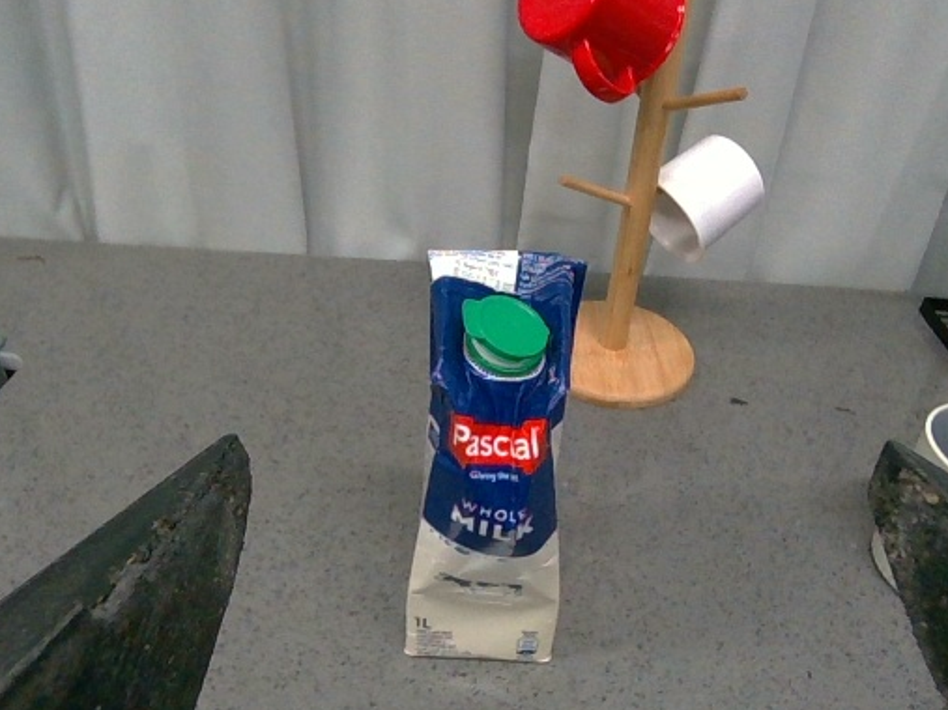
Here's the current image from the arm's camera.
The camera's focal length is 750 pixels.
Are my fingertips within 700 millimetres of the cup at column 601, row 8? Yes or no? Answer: yes
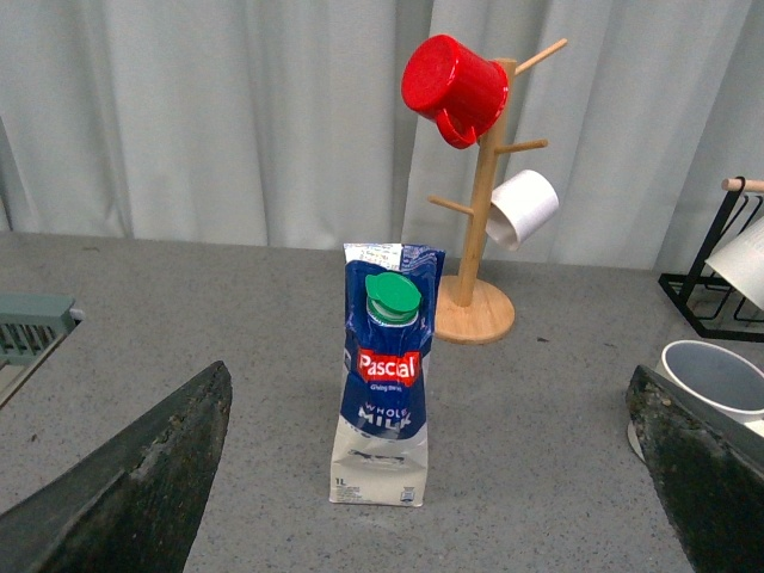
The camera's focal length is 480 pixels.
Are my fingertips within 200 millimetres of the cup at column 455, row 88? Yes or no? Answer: no
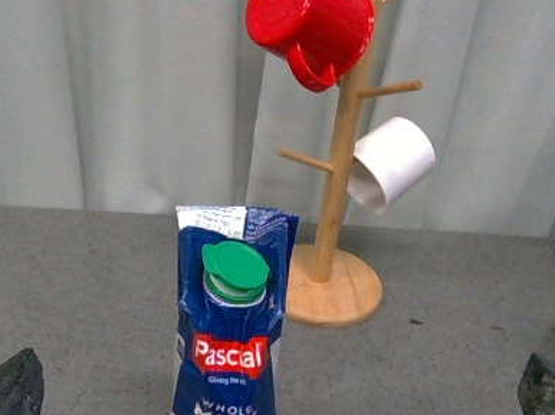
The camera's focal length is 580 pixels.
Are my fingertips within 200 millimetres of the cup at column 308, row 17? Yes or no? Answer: no
